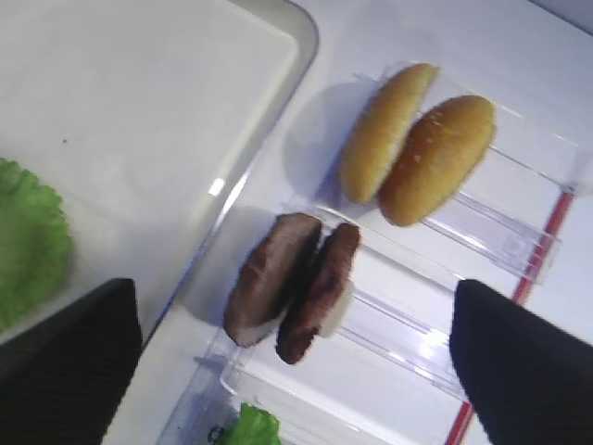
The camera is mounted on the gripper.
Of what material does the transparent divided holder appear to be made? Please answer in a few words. Clear plastic
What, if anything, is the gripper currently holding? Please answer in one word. Nothing
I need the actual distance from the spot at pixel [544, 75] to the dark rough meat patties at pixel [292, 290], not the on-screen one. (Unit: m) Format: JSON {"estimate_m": 0.264}
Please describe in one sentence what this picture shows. The picture shows two golden-brown bun-like pieces and two dark brown patty-like pieces standing in a transparent divided holder, with green leafy pieces nearby, a pale tray to the left, and dark gripper fingers at the lower corners.
